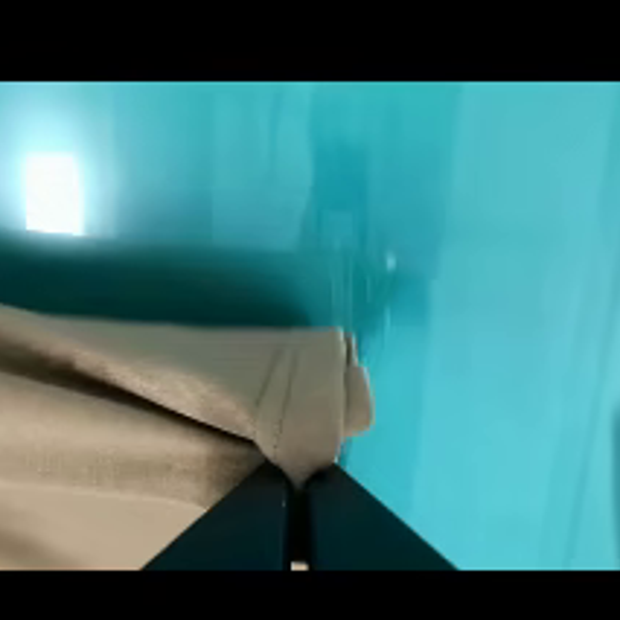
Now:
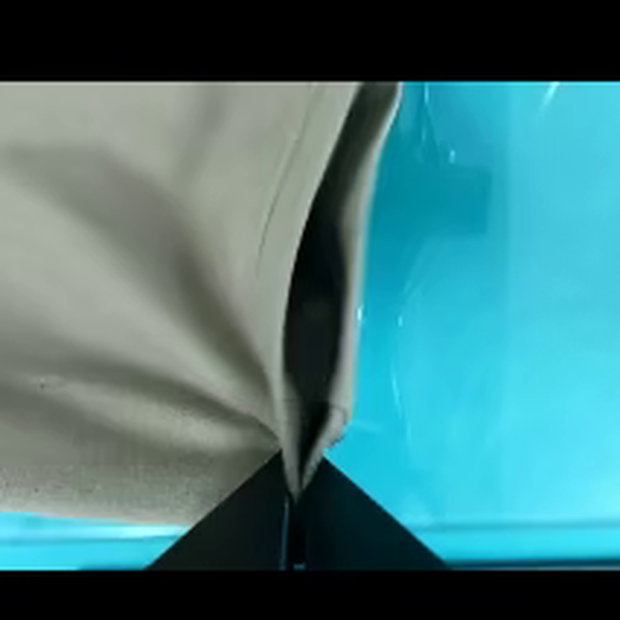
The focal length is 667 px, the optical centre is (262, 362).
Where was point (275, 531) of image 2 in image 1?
on the gripper
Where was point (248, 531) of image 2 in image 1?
on the gripper
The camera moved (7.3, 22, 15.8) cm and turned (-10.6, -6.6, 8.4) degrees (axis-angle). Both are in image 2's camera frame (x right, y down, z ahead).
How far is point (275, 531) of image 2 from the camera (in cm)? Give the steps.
Same point in image 1: it moves with the camera, so can't triangulate
Depth ≈ 12.0 cm
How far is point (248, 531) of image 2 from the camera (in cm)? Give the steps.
Same point in image 1: it moves with the camera, so can't triangulate
Depth ≈ 11.9 cm
